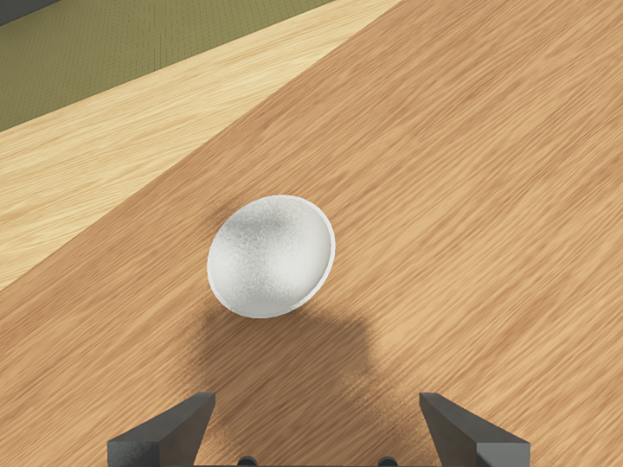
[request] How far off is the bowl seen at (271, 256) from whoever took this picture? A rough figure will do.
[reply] Around 30 cm.
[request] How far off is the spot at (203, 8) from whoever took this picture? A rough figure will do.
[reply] Around 179 cm.
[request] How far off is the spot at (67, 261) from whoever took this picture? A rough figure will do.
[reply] Around 36 cm.
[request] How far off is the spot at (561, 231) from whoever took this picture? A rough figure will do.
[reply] Around 26 cm.
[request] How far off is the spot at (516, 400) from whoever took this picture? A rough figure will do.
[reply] Around 22 cm.
